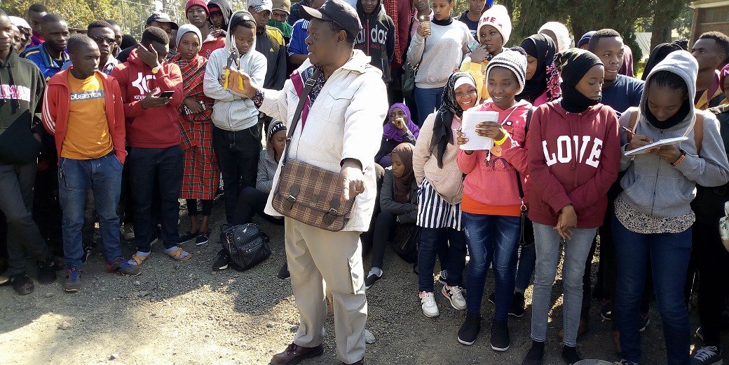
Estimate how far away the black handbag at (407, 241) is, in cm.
486.7
